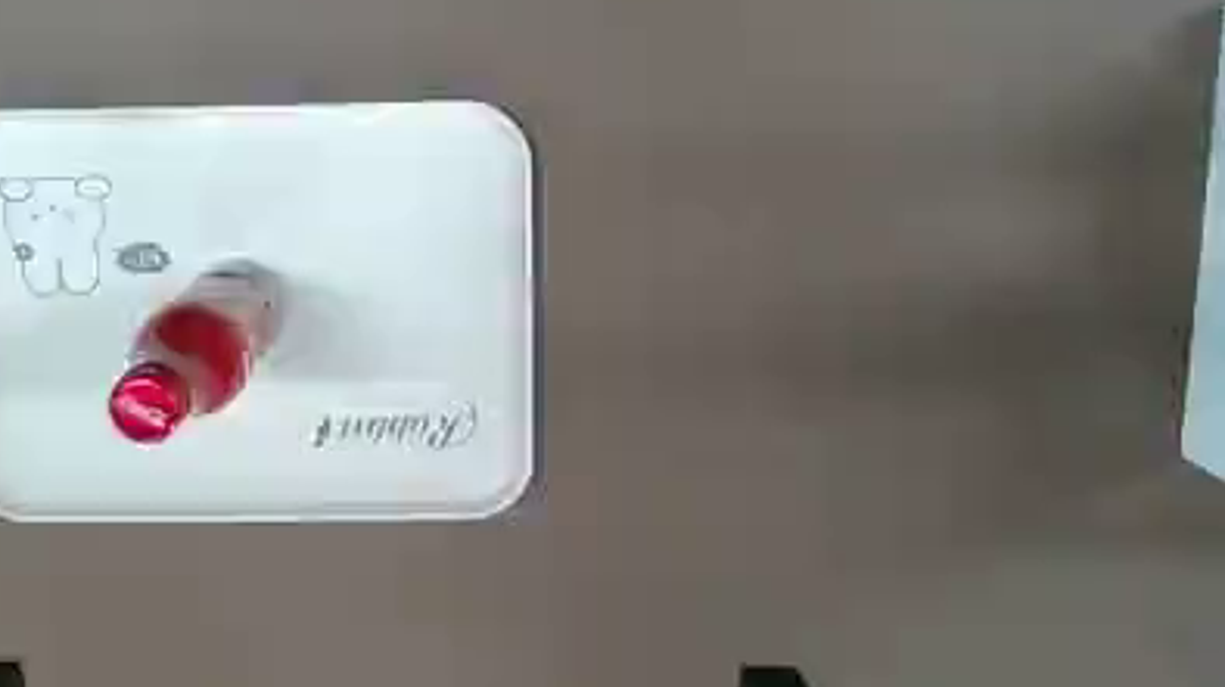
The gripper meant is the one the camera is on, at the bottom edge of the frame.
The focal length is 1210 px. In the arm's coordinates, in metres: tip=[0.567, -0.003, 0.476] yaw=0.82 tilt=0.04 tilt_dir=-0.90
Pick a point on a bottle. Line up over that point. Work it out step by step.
Bottle: pixel (209, 337)
Going straight down, the gripper lands at: (458, 240)
Offset right in the image ≈ -0.101 m
Offset up in the image ≈ -0.025 m
Image right, in the arm's axes = (cos(yaw), sin(yaw)) = (cos(0.82), sin(0.82)) = (0.682, 0.731)
Image up, in the arm's axes = (-sin(yaw), cos(yaw)) = (-0.731, 0.682)
Move = offset right × image right + offset up × image up = -0.101 × (0.682, 0.731) + (-0.025) × (-0.731, 0.682) = (-0.051, -0.091) m
Goal = tip + move = (0.567, -0.003) + (-0.051, -0.091) = (0.516, -0.094) m
Length of the move = √((-0.051)² + (-0.091)²) = 0.104 m
Lined up before the move (within 0.02 m)? 0.104 ≥ 0.02, so no
